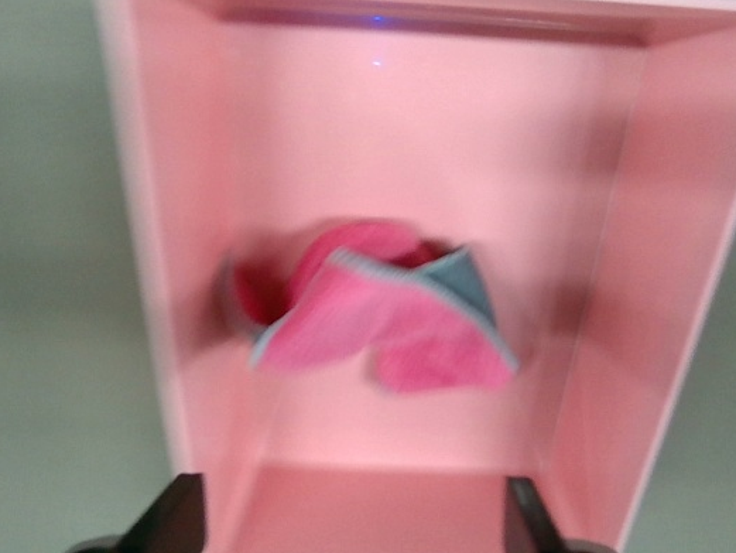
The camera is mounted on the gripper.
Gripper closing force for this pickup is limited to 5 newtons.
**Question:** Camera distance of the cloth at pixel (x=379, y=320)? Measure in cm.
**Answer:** Roughly 31.0cm from the viewpoint.

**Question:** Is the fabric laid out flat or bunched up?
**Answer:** It is bunched up and loosely folded over itself.

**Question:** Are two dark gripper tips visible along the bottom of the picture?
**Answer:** Yes, both are visible.

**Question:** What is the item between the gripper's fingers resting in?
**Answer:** It is resting in a pink, box-like bin.

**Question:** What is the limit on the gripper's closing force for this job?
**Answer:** The closing force is limited to 5 newtons.

